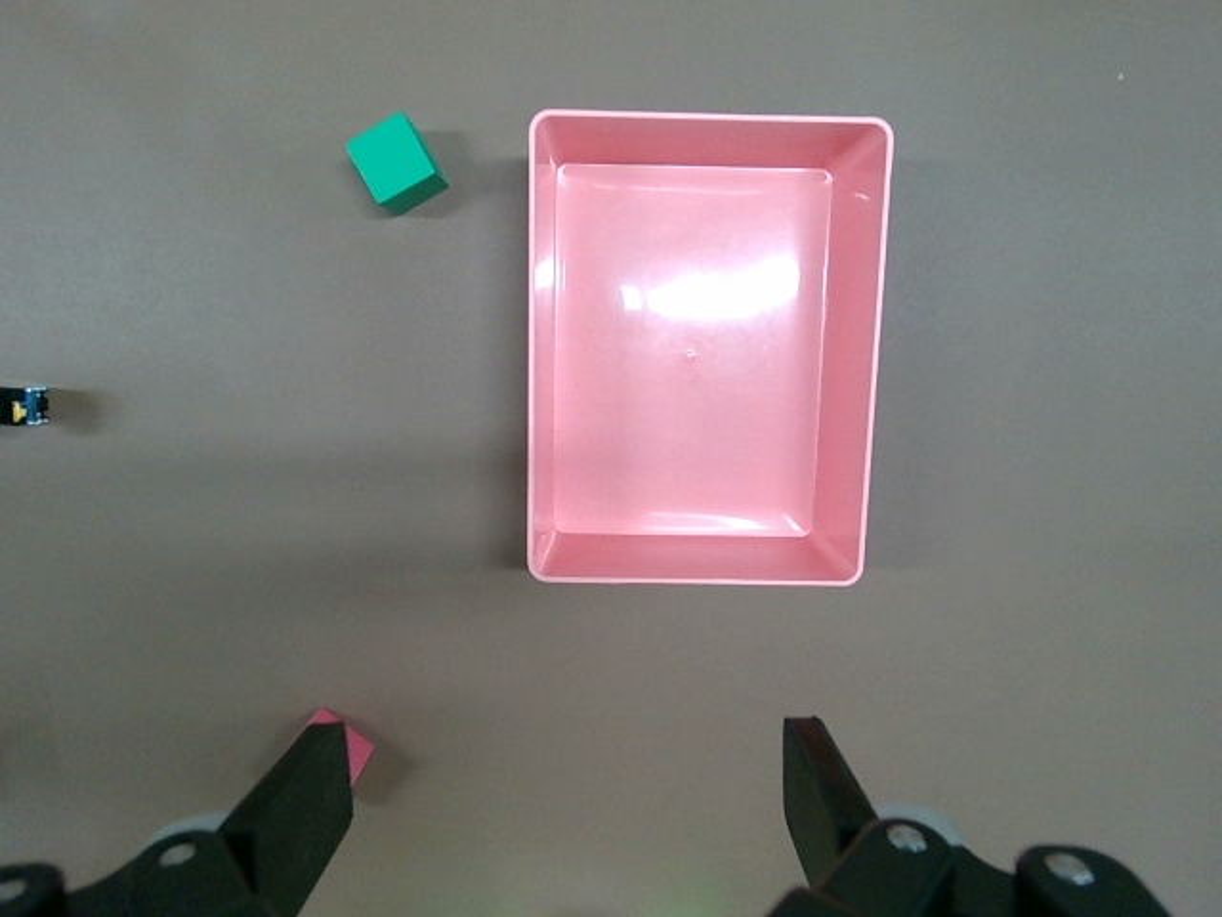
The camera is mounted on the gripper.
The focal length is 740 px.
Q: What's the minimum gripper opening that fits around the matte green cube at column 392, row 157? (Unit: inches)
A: about 2.0 inches
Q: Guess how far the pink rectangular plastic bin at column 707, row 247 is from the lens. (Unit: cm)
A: about 59.1 centimetres
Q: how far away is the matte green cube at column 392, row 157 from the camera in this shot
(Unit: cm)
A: about 52.8 centimetres
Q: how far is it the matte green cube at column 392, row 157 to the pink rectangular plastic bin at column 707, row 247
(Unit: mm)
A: about 247 millimetres
